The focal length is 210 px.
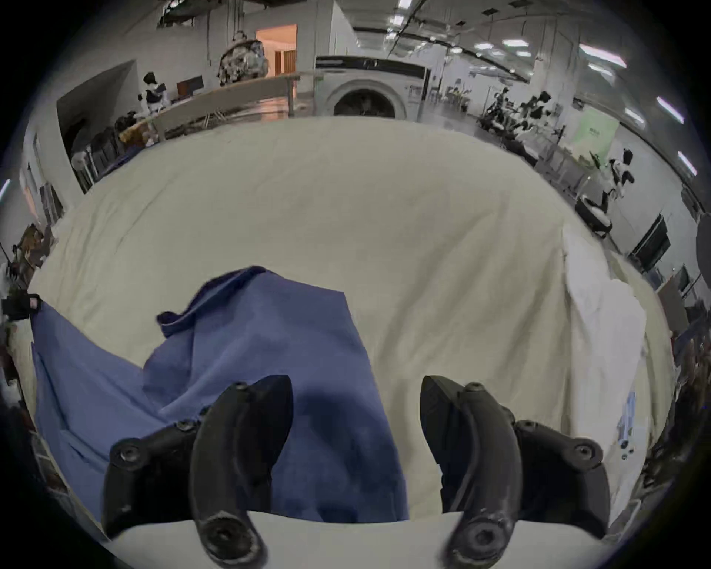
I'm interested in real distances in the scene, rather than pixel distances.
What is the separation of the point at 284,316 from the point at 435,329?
13.5 centimetres

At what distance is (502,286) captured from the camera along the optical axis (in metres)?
0.185

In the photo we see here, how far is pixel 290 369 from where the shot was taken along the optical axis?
0.552 feet

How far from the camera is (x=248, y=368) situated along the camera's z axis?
0.164 meters

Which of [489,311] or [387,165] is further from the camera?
[387,165]

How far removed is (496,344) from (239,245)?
10.37 inches

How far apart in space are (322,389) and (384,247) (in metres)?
0.144

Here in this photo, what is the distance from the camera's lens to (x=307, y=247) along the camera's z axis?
198 mm

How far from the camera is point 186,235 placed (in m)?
0.202

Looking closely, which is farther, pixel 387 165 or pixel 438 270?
pixel 387 165

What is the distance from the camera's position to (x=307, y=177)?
0.273 metres

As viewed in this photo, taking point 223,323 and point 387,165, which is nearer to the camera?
point 223,323

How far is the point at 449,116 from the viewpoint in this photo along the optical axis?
420.3 centimetres

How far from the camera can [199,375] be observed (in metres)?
0.160

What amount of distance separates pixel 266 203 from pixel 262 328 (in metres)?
0.155

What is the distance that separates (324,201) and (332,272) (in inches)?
4.24

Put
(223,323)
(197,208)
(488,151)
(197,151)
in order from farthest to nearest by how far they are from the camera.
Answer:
(488,151) > (197,151) > (197,208) > (223,323)

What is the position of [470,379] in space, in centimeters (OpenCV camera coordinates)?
(8.8, 7.3, 13.5)

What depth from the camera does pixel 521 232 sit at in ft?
0.803

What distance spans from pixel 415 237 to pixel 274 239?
14.7cm

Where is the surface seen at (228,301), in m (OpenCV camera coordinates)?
(-0.101, 0.014, 0.149)

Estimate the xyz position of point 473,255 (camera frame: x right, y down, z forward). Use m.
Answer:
(0.129, -0.032, 0.206)

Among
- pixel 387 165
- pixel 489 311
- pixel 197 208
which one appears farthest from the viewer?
pixel 387 165
